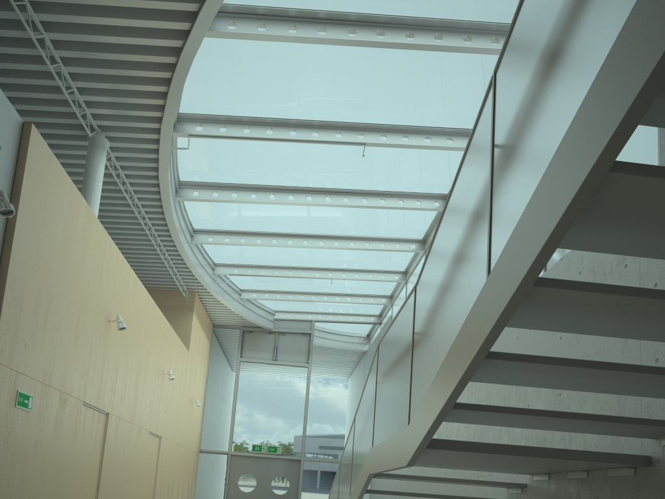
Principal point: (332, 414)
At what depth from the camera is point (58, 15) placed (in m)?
4.93

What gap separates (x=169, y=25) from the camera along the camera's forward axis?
504 cm

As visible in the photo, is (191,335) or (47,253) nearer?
(47,253)

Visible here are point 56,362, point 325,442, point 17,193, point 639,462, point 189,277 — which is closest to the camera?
point 639,462

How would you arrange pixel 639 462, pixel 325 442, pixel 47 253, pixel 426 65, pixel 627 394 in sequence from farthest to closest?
pixel 325 442 → pixel 426 65 → pixel 47 253 → pixel 639 462 → pixel 627 394

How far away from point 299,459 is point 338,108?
9675 millimetres

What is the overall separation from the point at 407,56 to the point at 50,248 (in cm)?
430

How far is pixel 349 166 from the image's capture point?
8242 millimetres

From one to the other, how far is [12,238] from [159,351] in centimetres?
514

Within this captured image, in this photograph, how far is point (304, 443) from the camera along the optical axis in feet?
49.8

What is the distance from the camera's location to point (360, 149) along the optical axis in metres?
7.80

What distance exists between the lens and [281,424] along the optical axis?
1524cm

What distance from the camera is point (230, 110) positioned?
697 centimetres

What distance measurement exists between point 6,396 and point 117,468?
3317 mm

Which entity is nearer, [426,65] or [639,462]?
[639,462]

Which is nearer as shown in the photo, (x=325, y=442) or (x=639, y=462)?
(x=639, y=462)

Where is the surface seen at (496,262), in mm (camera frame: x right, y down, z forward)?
(652, -604, 2194)

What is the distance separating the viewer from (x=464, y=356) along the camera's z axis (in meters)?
2.51

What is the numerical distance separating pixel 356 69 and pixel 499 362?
5261 millimetres

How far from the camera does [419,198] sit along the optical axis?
911 centimetres

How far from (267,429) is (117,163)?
880 cm

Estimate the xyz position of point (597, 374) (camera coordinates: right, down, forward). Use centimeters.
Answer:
(127, -19, 263)

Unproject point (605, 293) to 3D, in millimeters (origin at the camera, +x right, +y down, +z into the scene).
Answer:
(1021, -454, 2063)
